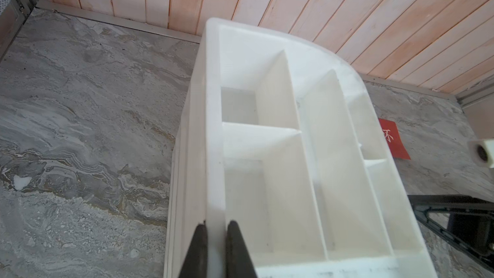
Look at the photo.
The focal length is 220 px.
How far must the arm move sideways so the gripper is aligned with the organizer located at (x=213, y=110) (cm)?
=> Taken left-right from the claw, the organizer located at (x=213, y=110) is located 0.2 cm left.
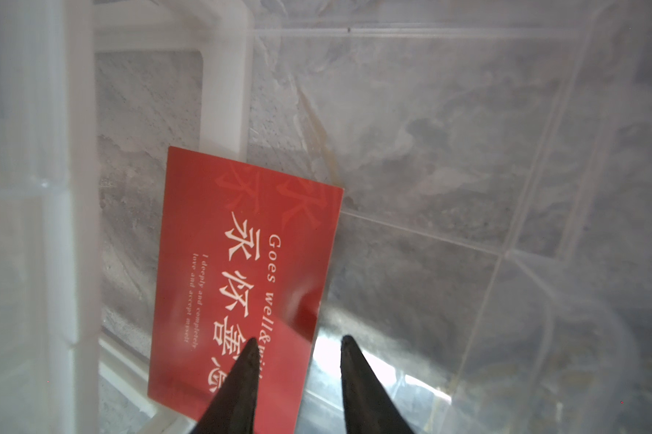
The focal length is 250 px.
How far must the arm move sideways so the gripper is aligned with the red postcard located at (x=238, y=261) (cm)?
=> Taken left-right from the claw, the red postcard is located 3.2 cm left.
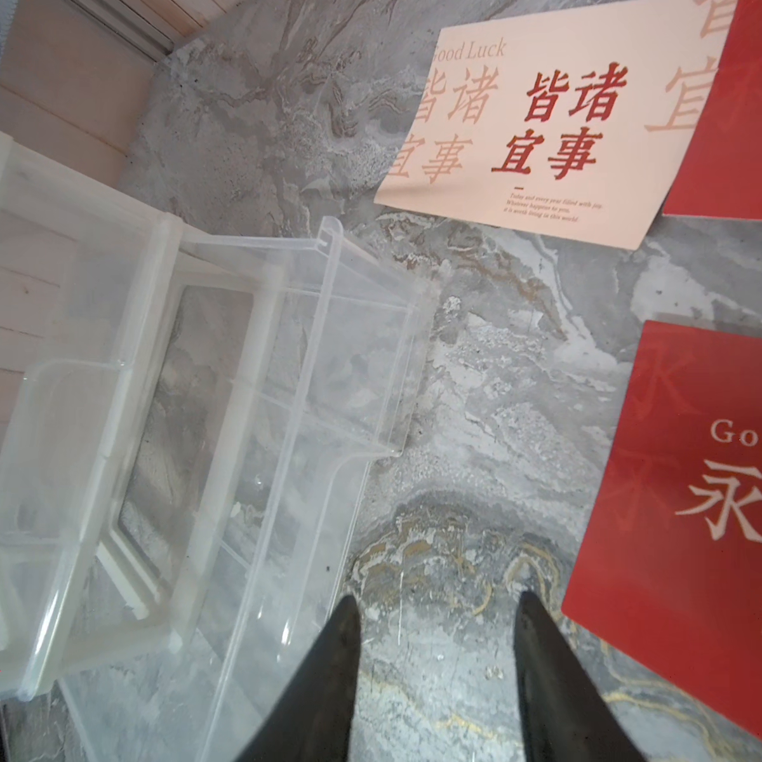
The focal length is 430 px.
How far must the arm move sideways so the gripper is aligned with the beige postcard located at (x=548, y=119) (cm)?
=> Taken left-right from the claw, the beige postcard located at (x=548, y=119) is located 4.4 cm right.
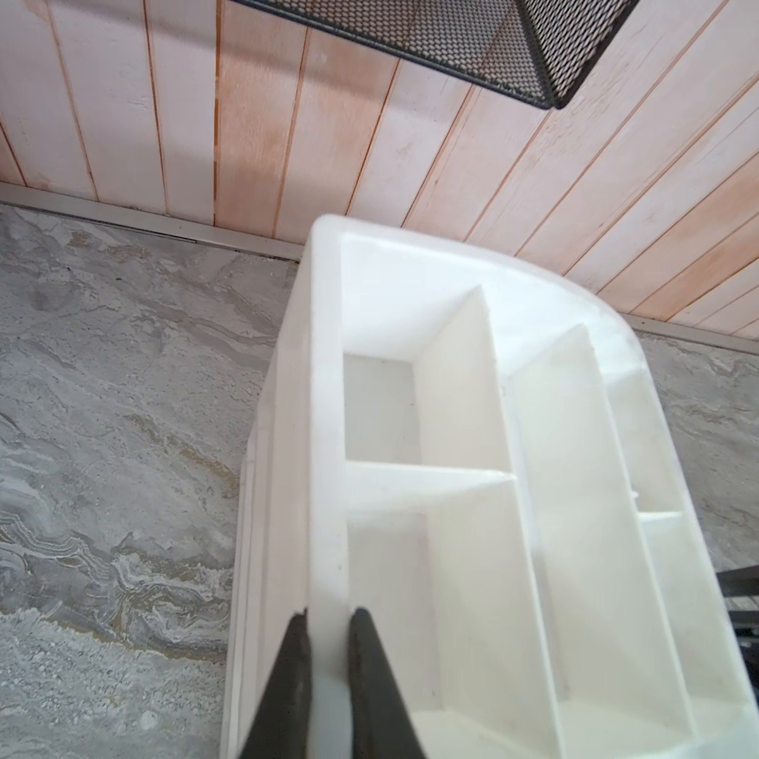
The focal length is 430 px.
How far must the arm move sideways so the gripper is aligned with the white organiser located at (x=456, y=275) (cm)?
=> Taken left-right from the claw, the white organiser located at (x=456, y=275) is located 4.9 cm right.
